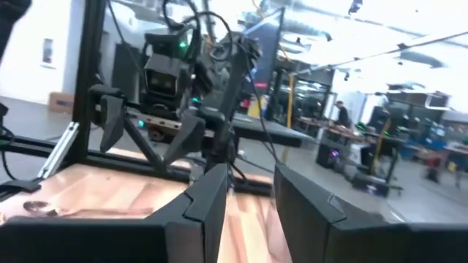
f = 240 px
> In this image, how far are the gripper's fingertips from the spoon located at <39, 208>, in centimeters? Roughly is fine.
Looks like 40 centimeters.
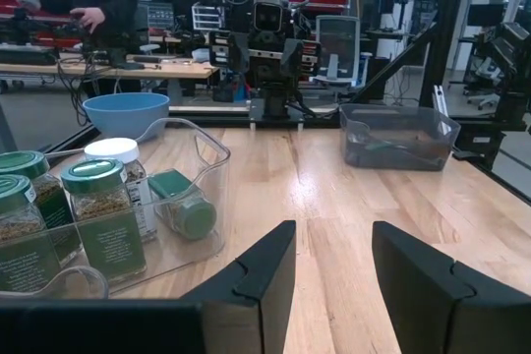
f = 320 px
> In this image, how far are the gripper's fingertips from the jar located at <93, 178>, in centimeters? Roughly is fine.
Looks like 22 centimeters.
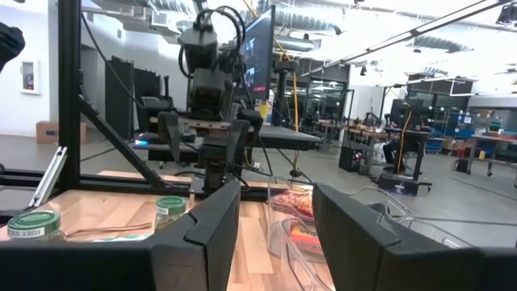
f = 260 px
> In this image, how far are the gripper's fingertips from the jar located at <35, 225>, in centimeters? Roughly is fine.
Looks like 30 centimeters.
